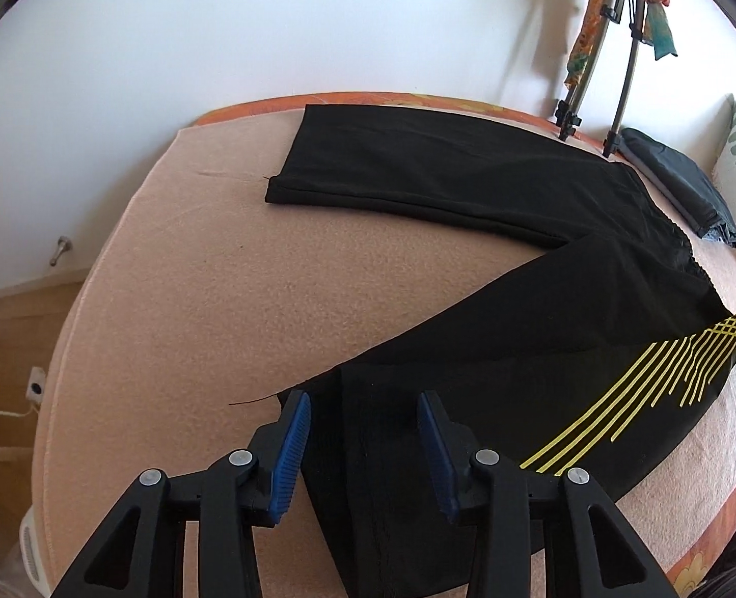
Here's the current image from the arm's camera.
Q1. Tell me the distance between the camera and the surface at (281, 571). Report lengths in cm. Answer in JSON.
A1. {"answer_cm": 8.0}

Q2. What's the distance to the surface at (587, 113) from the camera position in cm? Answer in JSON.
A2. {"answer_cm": 40.4}

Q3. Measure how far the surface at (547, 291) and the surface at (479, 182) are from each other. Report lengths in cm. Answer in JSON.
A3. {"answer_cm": 11.4}

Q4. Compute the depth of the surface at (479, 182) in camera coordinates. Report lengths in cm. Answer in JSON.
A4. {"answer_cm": 22.3}

